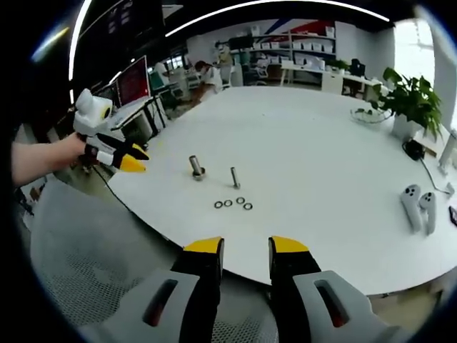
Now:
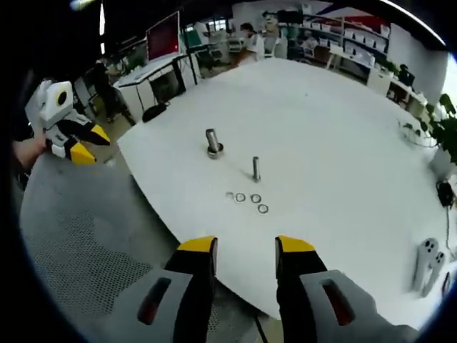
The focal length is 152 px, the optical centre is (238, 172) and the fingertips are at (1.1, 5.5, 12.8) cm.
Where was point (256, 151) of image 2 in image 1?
[233, 163]
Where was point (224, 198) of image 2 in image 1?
[214, 208]
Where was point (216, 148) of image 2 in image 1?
[199, 171]
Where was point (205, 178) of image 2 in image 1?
[195, 196]
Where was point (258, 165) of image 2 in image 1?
[236, 174]
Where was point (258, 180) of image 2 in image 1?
[239, 186]
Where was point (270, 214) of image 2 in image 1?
[255, 208]
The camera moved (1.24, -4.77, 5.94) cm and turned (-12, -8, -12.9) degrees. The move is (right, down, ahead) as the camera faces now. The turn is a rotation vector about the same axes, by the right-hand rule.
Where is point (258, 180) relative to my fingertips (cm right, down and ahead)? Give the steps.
In image 1: (239, 186)
Lens distortion: small
Corrected for the turn = (239, 186) rotated by (12, 8, 12.9) degrees = (261, 157)
Disparity in y = 157 - 180 = -23 px
Pixels from centre = 157 - 172 = -15 px
Depth = (focal length · move down - pixels from centre · move ahead) / disparity = (152 · (-4.77) - (-15) · 5.94) / (-23) = (-725.04 - (-89.1)) / (-23) = -635.94 / (-23) = 27.6 cm
Right of the camera = (x - centre x) · depth / focal length = (258 - 238) · 27.6 / 152 = 3.6 cm
Down from the camera = (y - centre y) · depth / focal length = (180 - 172) · 27.6 / 152 = 1.5 cm
From the fingertips = (right, down, depth) - fingertips = (3.6, 1.5, 27.6) - (1.1, 5.5, 12.8) = (2.5, -4.0, 14.8) cm
Between the fingers? no
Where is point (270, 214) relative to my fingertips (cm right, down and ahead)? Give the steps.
In image 1: (255, 208)
Lens distortion: small
Corrected for the turn = (255, 208) rotated by (12, 8, 12.9) degrees = (271, 181)
Disparity in y = 181 - 214 = -33 px
Pixels from centre = 181 - 172 = 9 px
Depth = (focal length · move down - pixels from centre · move ahead) / disparity = (152 · (-4.77) - 9 · 5.94) / (-33) = (-725.04 - 53.46) / (-33) = -778.5 / (-33) = 23.6 cm
Right of the camera ≈ 5.3 cm
Down from the camera ≈ 6.7 cm
From the fingertips = (right, down, depth) - fingertips = (5.3, 6.7, 23.6) - (1.1, 5.5, 12.8) = (4.2, 1.2, 10.8) cm
Between the fingers? no
